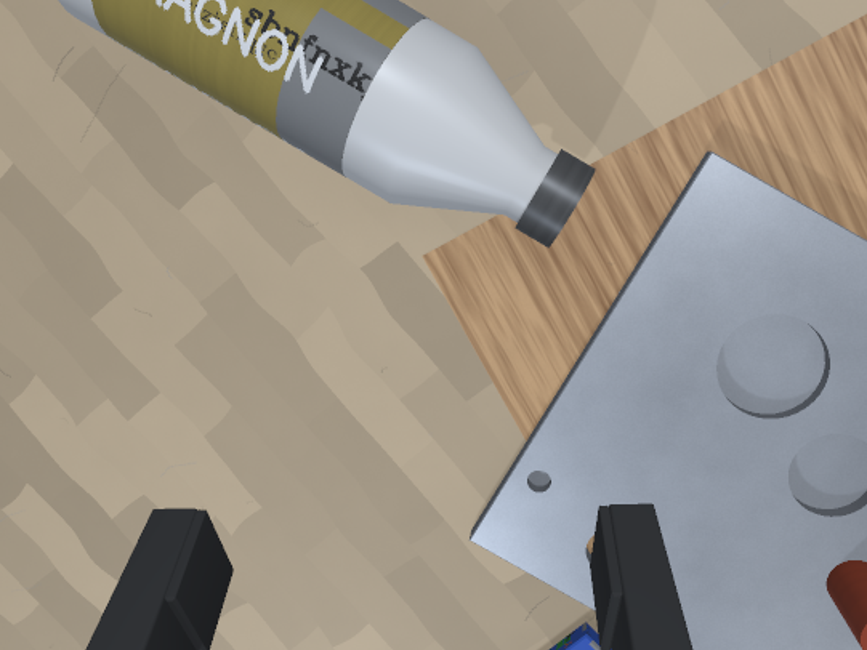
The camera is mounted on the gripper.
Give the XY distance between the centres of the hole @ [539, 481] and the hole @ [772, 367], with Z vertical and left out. Roughly 10cm.
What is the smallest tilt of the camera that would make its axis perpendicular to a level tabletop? Roughly 17 degrees.
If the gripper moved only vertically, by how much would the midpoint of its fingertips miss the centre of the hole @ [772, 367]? Roughly 11cm.
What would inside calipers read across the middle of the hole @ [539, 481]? Roughly 1cm.
